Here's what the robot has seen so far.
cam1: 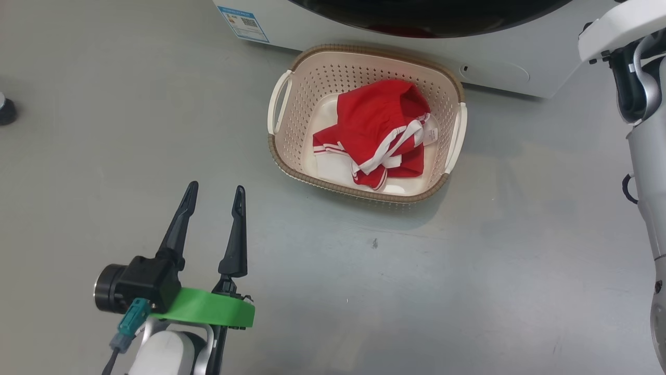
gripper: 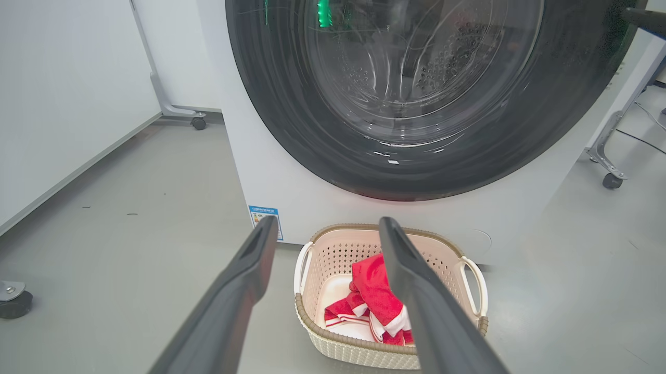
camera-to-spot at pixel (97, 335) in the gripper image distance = 0.463 metres.
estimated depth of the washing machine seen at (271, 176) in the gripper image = 0.485 metres.
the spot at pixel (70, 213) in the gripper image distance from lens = 0.721 metres.
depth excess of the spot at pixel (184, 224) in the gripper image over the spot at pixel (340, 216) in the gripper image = 0.166 metres.
